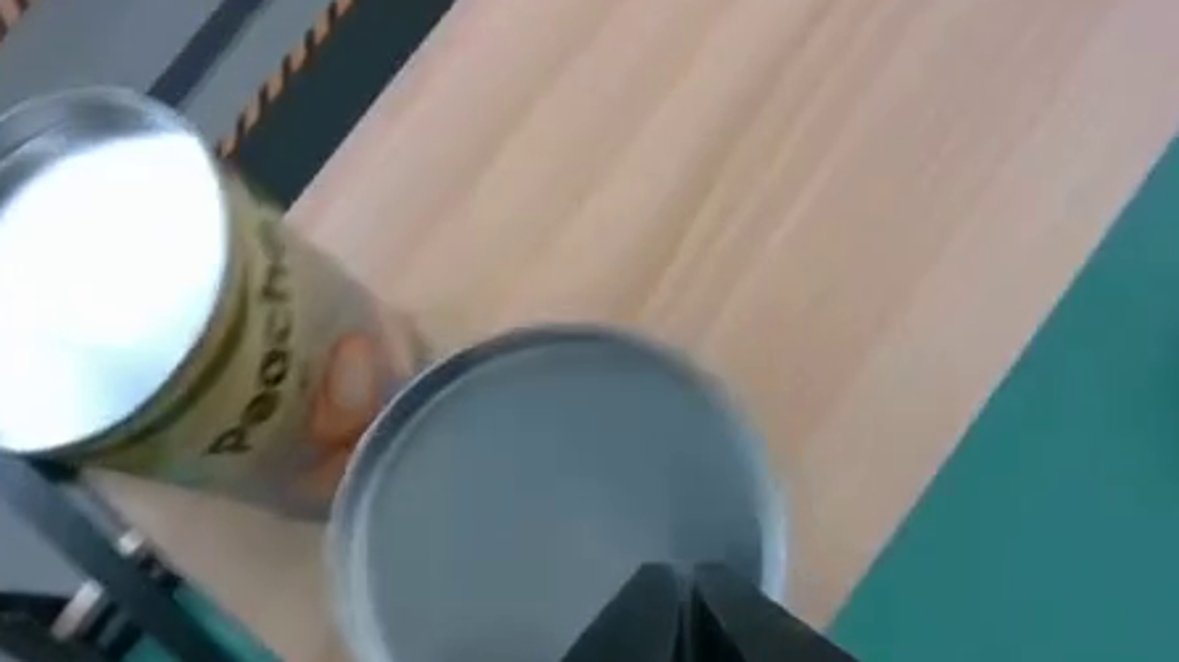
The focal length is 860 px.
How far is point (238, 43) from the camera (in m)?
1.46
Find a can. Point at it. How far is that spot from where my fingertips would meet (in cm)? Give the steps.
Where the fingertips would meet: at (685, 600), depth ≈ 11.0 cm
Can: at (127, 328), depth ≈ 14.3 cm
Forward = object depth - fingertip depth = 14.3 - 11.0 = 3.3 cm
Right of the fingertips ≈ -9.1 cm
Down from the fingertips ≈ -4.0 cm
Distance = √(forward² + right² + down²) = √(3.3² + (-9.1)² + (-4.0)²) = 10.5 cm
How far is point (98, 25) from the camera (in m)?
1.51
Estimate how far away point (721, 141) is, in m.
0.24
